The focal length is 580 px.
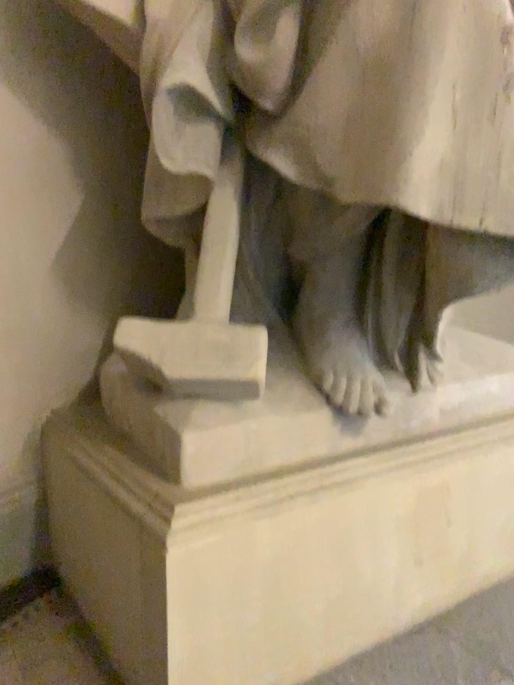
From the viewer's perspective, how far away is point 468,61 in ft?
3.40

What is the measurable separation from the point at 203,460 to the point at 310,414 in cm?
31

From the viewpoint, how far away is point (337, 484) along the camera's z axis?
1.38 meters

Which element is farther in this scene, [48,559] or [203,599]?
[48,559]

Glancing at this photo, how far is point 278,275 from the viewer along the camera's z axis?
1.71m

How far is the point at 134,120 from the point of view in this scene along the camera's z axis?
2.13 metres

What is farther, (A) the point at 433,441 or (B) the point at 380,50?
(A) the point at 433,441

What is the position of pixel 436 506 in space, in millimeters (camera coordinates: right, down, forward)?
(492, 456, 1589)

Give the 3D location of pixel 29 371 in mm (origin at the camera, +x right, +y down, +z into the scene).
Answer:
(-739, 102, 1864)

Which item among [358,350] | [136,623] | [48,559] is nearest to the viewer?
[136,623]

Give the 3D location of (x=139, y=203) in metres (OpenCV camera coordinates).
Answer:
(-0.44, -0.51, 2.12)

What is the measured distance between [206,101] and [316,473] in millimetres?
922

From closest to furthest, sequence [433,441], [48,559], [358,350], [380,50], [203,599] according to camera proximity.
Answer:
[380,50]
[203,599]
[358,350]
[433,441]
[48,559]

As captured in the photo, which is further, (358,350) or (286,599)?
(358,350)

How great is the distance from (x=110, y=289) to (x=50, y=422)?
0.52 metres

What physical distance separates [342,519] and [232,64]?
1.14 meters

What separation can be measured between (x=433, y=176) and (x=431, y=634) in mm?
1215

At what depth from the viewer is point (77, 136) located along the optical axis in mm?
1934

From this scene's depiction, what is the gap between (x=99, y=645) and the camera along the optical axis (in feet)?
4.97

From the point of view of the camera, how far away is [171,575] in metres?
1.15

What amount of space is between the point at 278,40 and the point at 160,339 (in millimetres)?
703

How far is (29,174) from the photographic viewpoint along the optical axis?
1.80 meters

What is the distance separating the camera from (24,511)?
6.09ft
